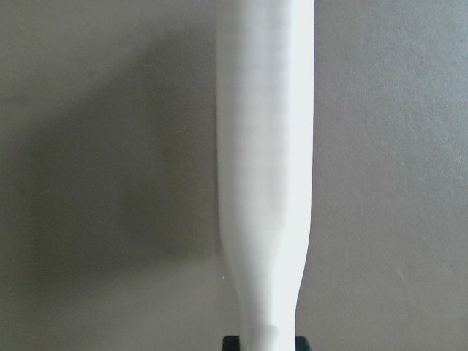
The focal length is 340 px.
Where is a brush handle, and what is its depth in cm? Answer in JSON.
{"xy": [265, 36], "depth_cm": 10.0}
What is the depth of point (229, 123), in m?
0.104
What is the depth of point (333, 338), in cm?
21.8
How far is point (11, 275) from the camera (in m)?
0.215
